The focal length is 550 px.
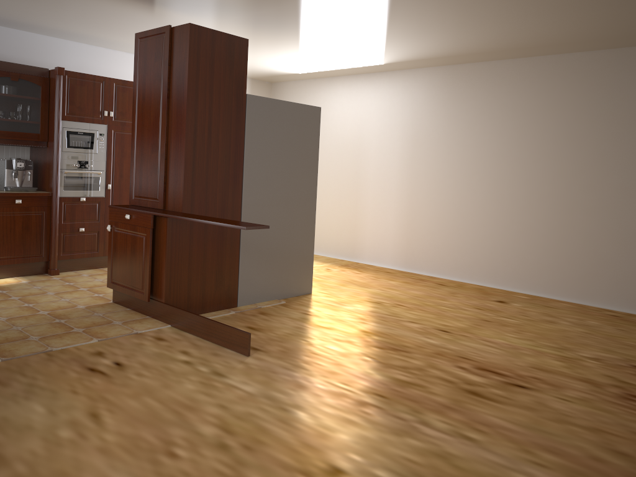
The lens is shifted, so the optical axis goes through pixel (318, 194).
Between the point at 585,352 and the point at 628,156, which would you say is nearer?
the point at 585,352

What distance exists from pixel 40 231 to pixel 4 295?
0.95 meters

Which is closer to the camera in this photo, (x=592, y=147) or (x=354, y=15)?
(x=354, y=15)

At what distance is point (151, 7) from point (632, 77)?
14.3 feet

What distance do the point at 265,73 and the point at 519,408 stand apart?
569cm

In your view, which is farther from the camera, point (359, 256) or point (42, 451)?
point (359, 256)

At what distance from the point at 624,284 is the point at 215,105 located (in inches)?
159

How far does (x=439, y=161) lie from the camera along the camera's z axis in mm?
6400

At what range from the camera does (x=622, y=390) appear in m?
3.13

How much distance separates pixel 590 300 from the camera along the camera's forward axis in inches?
209

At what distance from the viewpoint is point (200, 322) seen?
369cm

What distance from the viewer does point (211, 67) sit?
164 inches

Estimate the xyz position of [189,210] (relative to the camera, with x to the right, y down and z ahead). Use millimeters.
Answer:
(-961, 117, 4115)

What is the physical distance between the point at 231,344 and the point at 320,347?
23.1 inches

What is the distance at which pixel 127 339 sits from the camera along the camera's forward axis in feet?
11.8

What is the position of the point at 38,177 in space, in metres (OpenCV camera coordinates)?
(-2.86, -0.17, 5.62)

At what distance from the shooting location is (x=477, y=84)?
6.08 meters

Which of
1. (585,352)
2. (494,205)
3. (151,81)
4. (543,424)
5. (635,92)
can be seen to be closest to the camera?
(543,424)

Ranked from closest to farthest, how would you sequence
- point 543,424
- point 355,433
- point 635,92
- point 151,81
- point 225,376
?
point 355,433 → point 543,424 → point 225,376 → point 151,81 → point 635,92

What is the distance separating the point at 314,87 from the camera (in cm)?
771

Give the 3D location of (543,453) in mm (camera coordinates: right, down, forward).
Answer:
(969, 1113, 2364)

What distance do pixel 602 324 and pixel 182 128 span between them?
12.3 feet

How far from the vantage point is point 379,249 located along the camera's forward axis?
22.9 feet
